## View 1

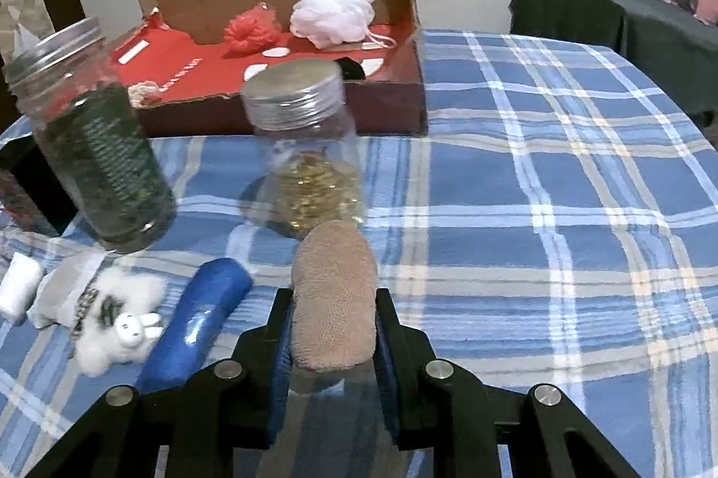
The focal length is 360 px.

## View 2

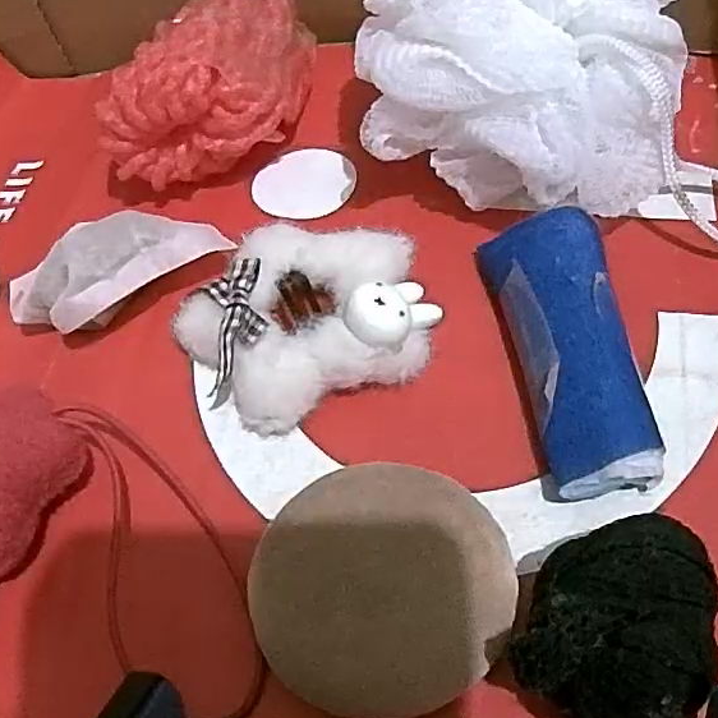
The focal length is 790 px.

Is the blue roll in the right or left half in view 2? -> right
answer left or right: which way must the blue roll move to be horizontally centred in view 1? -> right
